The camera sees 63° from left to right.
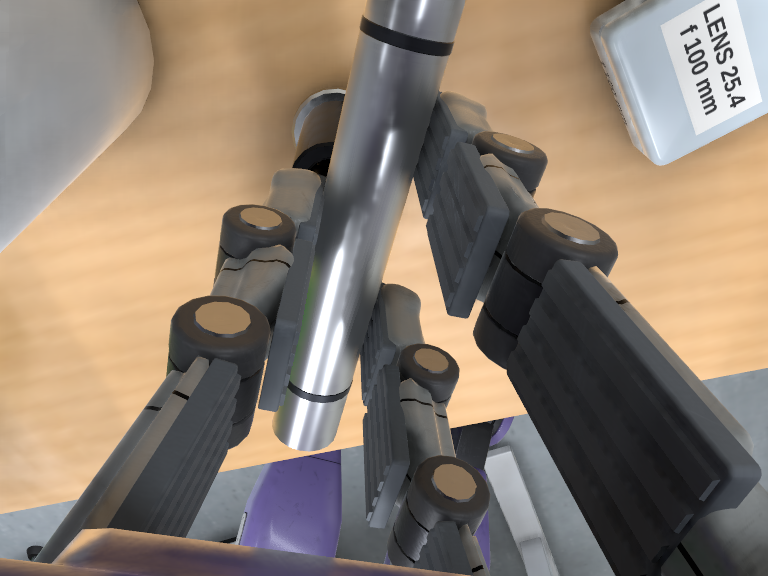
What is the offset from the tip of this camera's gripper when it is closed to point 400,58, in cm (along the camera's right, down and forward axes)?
(1.0, -3.9, -2.1)

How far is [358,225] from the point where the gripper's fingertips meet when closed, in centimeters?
0.7

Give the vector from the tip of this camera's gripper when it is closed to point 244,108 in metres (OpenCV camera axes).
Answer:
(-0.043, -0.056, 0.074)

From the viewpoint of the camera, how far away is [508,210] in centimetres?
9.2

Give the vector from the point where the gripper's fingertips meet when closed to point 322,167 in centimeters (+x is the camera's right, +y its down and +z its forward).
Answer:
(-1.4, -3.3, 6.5)

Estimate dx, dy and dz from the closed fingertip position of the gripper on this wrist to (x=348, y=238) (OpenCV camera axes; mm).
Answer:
(-2, -4, 1)

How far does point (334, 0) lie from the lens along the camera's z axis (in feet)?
0.668

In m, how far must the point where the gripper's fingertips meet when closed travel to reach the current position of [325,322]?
0.023

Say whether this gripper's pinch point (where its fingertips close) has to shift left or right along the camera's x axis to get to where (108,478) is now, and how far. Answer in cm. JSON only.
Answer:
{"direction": "left", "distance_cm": 2.6}

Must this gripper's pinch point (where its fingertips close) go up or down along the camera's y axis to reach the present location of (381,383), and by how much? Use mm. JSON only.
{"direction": "down", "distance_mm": 29}

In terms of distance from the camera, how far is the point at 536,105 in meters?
0.224

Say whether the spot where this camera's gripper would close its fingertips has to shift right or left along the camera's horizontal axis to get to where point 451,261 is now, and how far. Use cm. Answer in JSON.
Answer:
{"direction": "right", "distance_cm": 1.8}

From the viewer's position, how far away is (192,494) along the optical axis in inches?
3.23

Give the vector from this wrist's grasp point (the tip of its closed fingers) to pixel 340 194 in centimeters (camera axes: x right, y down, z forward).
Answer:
(-0.3, -1.4, -0.3)

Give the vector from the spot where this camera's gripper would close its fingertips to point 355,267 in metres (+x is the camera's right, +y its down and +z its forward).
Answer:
(0.000, 0.003, 0.005)

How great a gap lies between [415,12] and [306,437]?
117 millimetres

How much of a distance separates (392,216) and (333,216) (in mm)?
14

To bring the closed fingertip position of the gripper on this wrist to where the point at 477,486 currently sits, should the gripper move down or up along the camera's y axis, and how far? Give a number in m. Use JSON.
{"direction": "down", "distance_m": 0.045}

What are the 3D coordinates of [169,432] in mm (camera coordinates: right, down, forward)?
(-26, 18, 76)

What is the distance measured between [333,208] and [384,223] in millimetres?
12
